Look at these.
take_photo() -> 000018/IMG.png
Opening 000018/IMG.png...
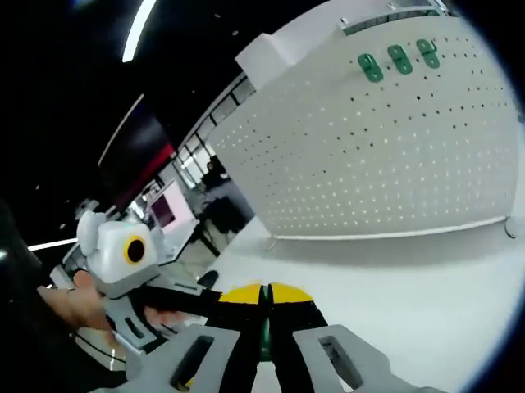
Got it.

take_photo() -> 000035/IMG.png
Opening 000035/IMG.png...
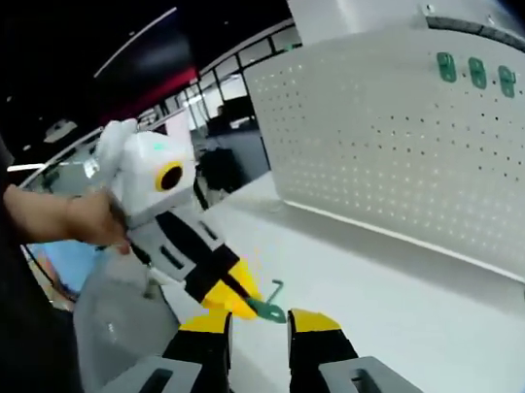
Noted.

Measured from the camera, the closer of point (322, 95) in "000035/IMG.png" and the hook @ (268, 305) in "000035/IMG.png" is the hook @ (268, 305) in "000035/IMG.png".
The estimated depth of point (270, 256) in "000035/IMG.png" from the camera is 400 millimetres.
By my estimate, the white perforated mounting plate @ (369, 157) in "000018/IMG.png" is 240 millimetres from the camera.
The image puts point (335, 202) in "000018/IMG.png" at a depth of 338 millimetres.
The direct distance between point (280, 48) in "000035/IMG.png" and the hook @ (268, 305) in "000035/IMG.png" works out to 4221 millimetres.
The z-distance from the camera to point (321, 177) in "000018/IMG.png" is 321 millimetres.
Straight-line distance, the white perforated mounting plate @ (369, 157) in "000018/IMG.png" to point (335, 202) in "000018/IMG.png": 126 millimetres.
